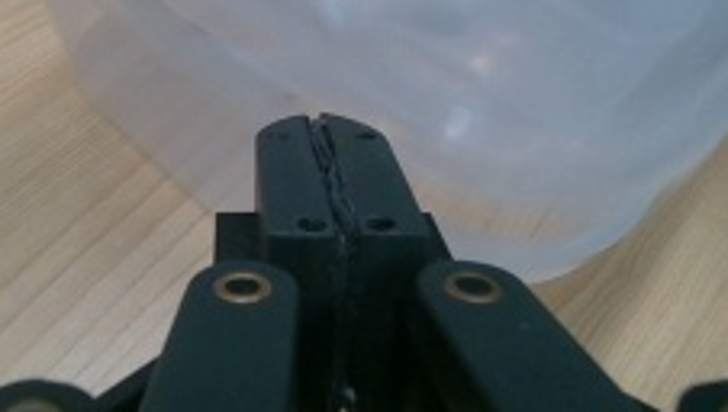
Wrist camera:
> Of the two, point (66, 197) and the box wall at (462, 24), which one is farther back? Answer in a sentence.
For point (66, 197) versus the box wall at (462, 24), the deeper object is the box wall at (462, 24).
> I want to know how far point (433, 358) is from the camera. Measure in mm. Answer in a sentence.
Point (433, 358) appears at a camera distance of 74 millimeters.
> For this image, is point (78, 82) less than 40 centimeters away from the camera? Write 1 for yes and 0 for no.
1
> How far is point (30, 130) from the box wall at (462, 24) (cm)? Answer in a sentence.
The distance separating point (30, 130) and the box wall at (462, 24) is roughly 17.5 centimeters.
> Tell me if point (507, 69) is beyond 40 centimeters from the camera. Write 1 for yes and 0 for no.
0
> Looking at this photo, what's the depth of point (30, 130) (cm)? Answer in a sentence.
Point (30, 130) has a depth from the camera of 23.4 centimeters.
